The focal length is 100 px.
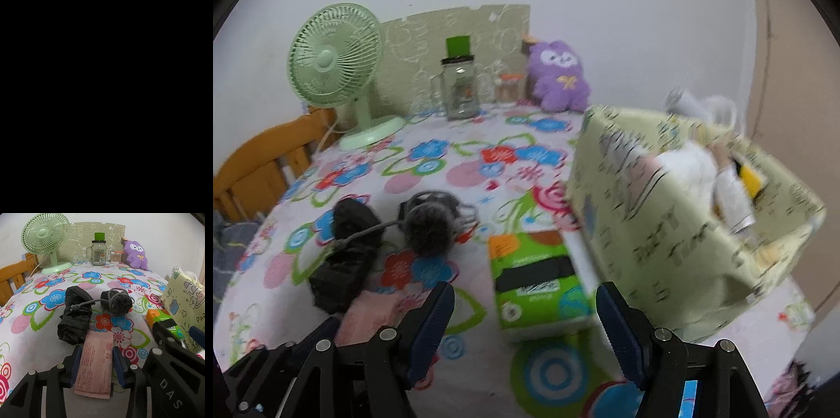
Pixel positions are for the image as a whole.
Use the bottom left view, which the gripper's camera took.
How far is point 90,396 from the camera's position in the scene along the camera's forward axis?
0.07 meters

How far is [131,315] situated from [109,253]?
0.54 meters

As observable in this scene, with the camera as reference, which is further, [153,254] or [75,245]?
[153,254]

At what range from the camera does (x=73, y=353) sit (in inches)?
3.81

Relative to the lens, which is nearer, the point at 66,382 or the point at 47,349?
the point at 66,382

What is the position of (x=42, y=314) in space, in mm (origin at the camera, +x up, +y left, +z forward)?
(4, 124, 172)

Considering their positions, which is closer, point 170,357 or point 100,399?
point 170,357

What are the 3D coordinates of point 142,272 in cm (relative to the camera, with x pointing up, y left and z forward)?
(22.0, -20.5, 43.2)

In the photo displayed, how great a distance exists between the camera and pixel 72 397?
0.248ft

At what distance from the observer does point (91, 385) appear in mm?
84

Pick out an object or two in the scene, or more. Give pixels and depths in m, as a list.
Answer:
- pink sachet [95, 364]: 0.102 m

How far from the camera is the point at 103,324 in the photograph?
161 millimetres

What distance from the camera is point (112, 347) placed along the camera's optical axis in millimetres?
121

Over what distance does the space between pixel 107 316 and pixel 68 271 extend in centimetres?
33.1

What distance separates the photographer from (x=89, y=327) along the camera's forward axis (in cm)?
15.4

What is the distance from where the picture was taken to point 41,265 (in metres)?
0.48

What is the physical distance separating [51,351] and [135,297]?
217 mm

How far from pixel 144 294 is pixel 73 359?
242 millimetres
